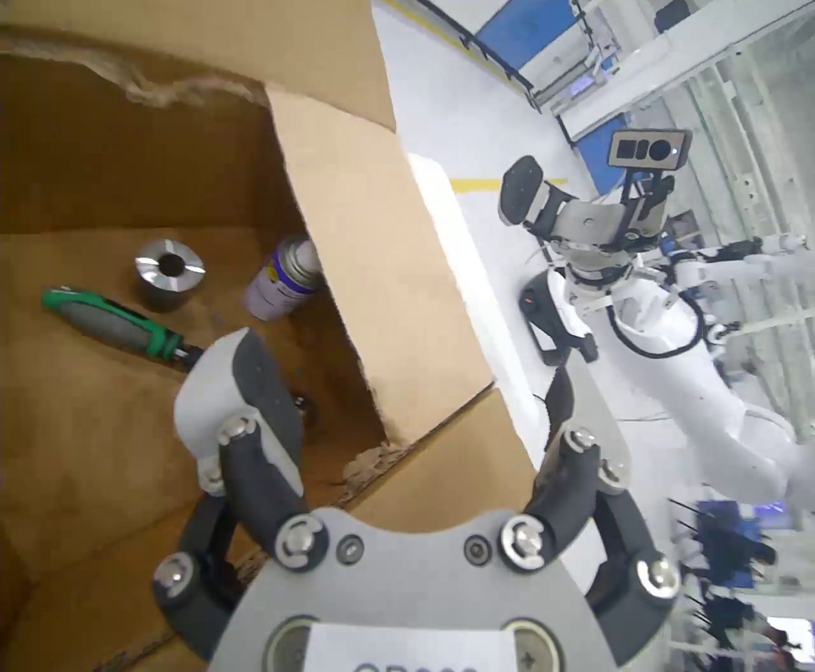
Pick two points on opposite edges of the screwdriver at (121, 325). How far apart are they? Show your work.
Real span ≈ 2.8 cm
Endpoints: (112, 346), (129, 308)
Span in the image = √((129 − 112)² + (346 − 308)²) = 42 px
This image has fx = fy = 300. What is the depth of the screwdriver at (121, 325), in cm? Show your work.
Distance from the camera = focal length × real span / span in the image = 300 × 2.8 / 42 = 20.0 cm
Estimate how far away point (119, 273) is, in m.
0.219
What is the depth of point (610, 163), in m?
0.293
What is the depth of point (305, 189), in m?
0.170
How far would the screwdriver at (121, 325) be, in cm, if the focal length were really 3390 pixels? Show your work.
Distance from the camera = focal length × real span / span in the image = 3390 × 2.8 / 42 = 226.0 cm
